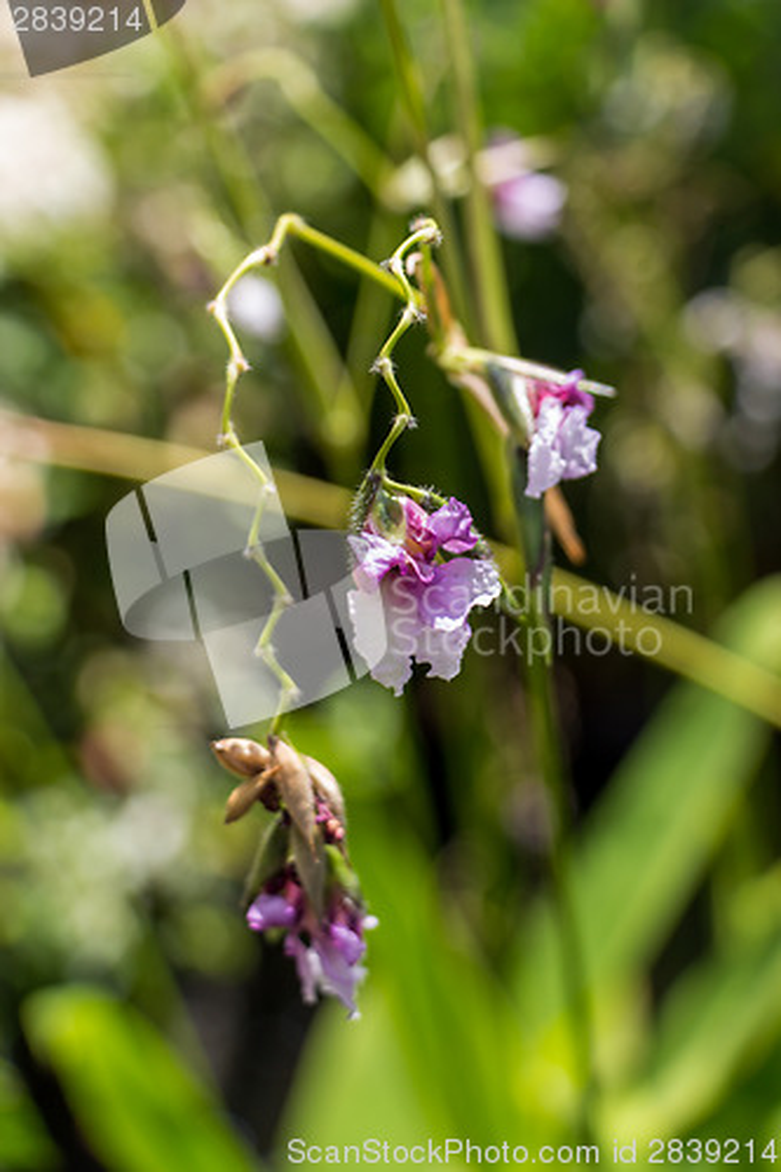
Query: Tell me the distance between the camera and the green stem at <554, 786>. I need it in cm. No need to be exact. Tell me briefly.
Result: Looks like 32 cm.
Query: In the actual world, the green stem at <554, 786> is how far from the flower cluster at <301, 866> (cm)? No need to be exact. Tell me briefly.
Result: I'd say 8 cm.
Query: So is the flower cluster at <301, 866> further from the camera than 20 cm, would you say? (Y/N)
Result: Y
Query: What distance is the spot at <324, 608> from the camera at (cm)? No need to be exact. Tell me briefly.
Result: Its depth is about 26 cm.
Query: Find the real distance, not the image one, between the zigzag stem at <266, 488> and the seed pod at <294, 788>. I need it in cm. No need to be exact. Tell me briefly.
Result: Somewhere around 4 cm.
